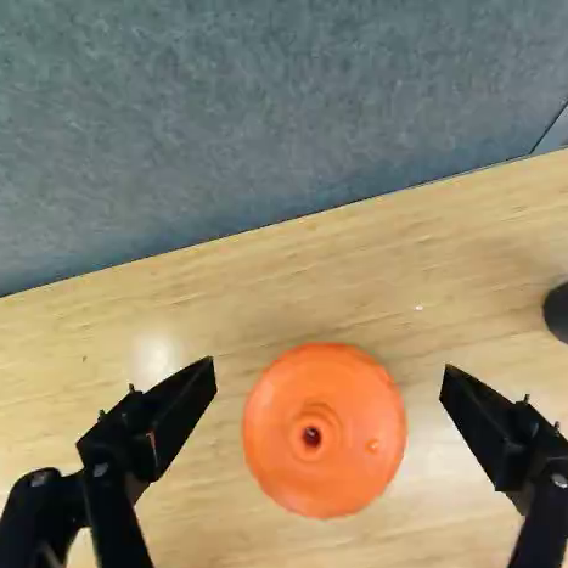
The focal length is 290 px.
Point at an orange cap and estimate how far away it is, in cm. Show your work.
Location: (325, 414)
Opposite edges: (243, 430), (405, 430)
Size in pixels = 405 − 243 = 162 px
True size ≈ 6.8 cm
Depth = focal length × true size / size in pixels = 290 × 6.8 / 162 = 12.2 cm
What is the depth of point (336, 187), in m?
0.37
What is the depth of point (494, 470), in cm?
12.5
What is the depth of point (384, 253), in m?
0.35
